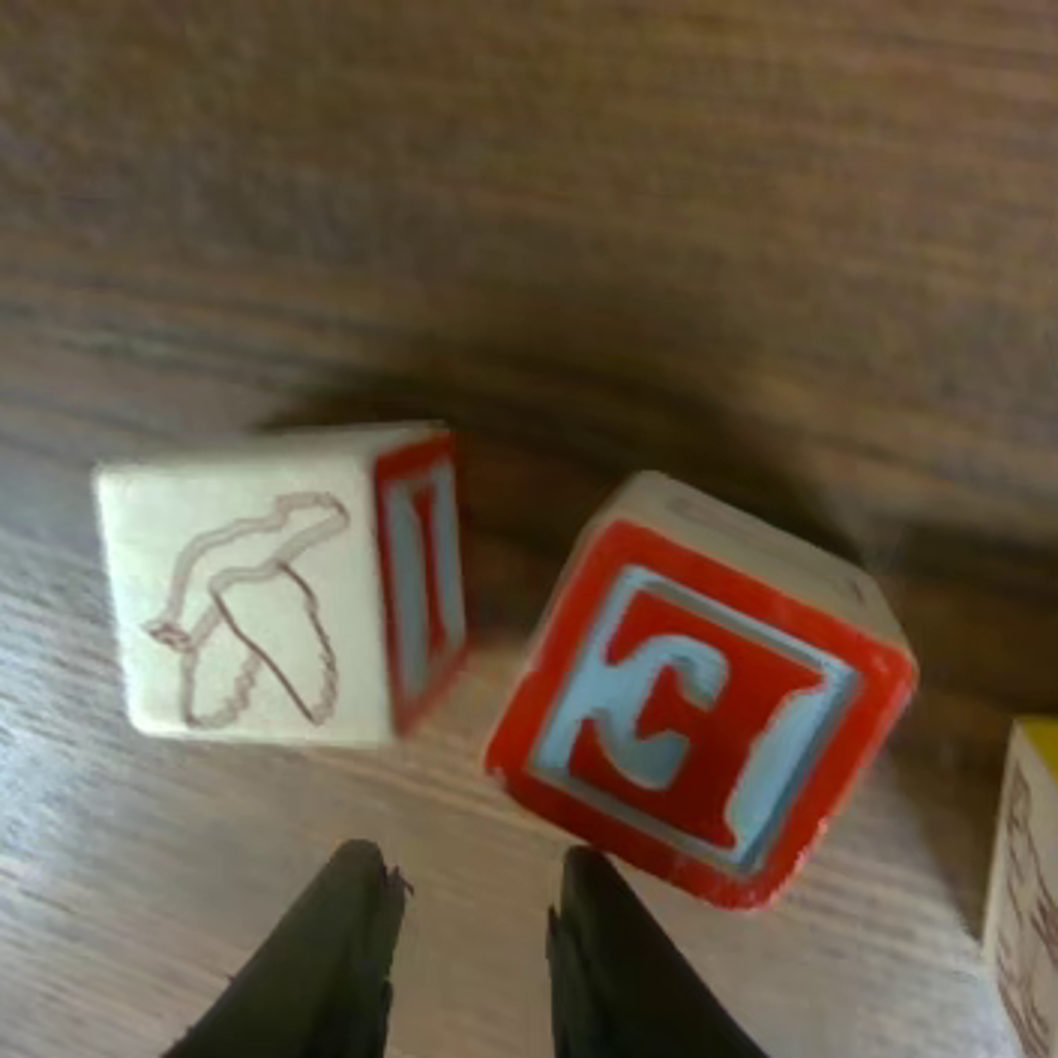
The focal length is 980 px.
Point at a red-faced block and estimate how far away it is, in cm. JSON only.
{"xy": [717, 684], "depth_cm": 8.6}
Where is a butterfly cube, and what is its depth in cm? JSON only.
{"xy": [283, 534], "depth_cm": 9.5}
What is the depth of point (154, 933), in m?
0.148
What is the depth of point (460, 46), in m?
0.111
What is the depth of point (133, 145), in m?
0.124
